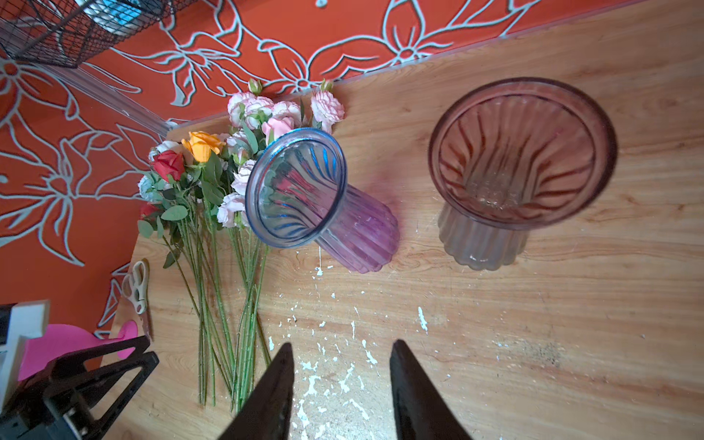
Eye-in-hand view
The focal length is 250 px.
Prompt: is the brown vase at (522, 152) further away than 30cm from cam
(Y/N)
Response: N

Prompt: Find the distance between the point at (302, 331) and the camera.
Response: 40.5cm

Prompt: I'm trying to figure out if the point at (312, 120) or the point at (147, 281) is closer to the camera. Which?
Response: The point at (312, 120)

Prompt: So how far away from us is the point at (84, 334) in this picture?
Response: 49.3cm

Prompt: Would you say the point at (206, 145) is behind the point at (622, 272), depth-wise, from the camera's view? (Y/N)
Response: Y

